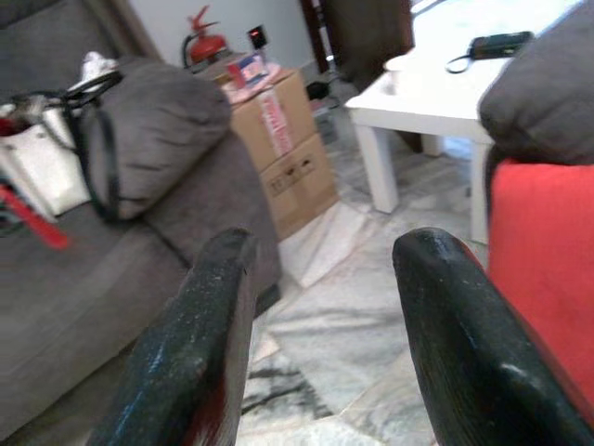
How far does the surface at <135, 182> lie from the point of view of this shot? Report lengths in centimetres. About 58.0 centimetres.
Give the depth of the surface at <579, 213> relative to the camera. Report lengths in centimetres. About 31.5 centimetres.
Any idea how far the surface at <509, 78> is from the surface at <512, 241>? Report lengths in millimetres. About 155 millimetres.
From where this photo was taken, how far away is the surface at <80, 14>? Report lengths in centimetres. About 91.2 centimetres.
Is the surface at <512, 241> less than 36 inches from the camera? Yes.
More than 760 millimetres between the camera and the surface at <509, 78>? No.
